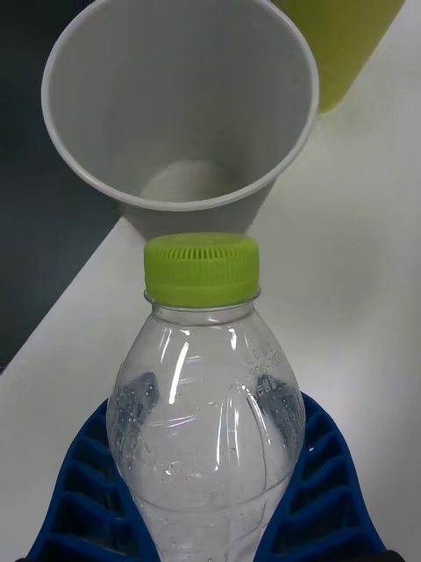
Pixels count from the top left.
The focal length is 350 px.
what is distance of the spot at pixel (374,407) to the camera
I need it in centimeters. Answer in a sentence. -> The spot at pixel (374,407) lies at roughly 42.1 cm from the camera.
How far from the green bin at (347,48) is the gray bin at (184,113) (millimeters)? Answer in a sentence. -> The real-world distance between the gray bin at (184,113) and the green bin at (347,48) is approximately 206 mm.
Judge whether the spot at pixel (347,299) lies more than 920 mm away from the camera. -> no
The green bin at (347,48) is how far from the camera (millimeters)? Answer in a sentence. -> Seen from the camera, the green bin at (347,48) lies at a depth of 401 mm.
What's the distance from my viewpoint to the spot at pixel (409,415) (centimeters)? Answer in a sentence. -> The distance between the lens and the spot at pixel (409,415) is 41.9 cm.
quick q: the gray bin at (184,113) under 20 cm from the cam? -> no
